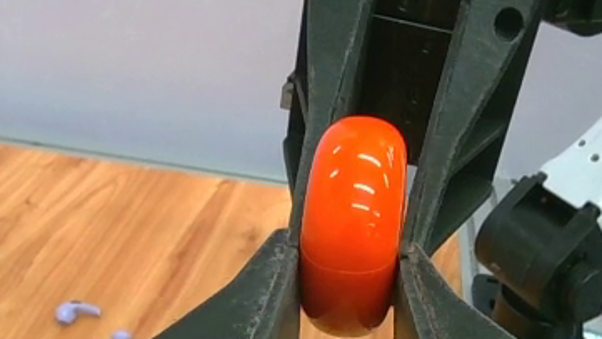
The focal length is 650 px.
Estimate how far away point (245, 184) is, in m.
0.722
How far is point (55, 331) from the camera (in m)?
0.497
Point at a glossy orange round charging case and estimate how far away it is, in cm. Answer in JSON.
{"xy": [357, 187], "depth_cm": 12.7}
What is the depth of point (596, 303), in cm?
44.9
